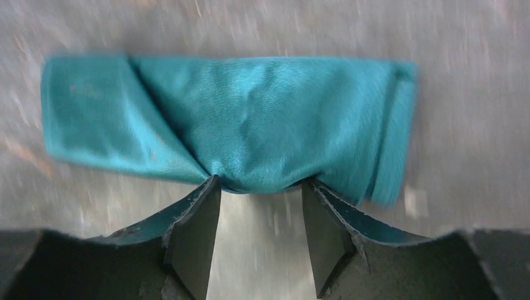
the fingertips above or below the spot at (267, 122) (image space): below
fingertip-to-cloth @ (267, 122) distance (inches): 1.3
